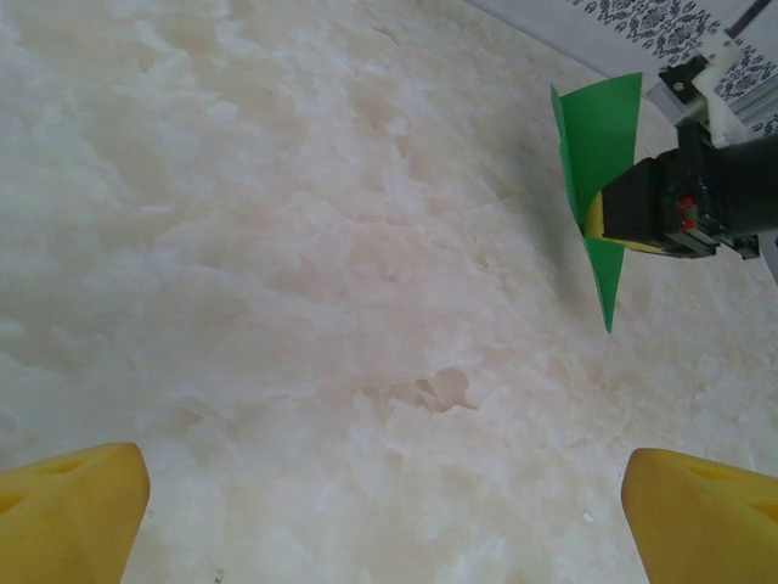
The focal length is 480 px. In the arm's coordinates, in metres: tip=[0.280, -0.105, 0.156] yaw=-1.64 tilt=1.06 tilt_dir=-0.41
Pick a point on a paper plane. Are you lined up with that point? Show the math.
Paper plane: pixel (597, 134)
Spot straight below the gripper: (210, 518)
Offset right in the picture ≈ 0.222 m
Offset up in the picture ≈ 0.273 m
Picture right, in the arm's axes = (cos(yaw), sin(yaw)) = (cos(-1.64), sin(-1.64)) = (-0.069, -0.998)
Picture up, in the arm's axes = (-sin(yaw), cos(yaw)) = (0.998, -0.069)
Move = offset right * picture right + offset up * picture up = 0.222 * (-0.069, -0.998) + 0.273 * (0.998, -0.069) = (0.257, -0.240) m
Target = tip + move = (0.280, -0.105) + (0.257, -0.240) = (0.537, -0.345) m
Length of the move = sqrt(0.257^2 + (-0.240)^2) = 0.352 m
Lined up (within 0.02 m)? 0.352 >= 0.02, so no
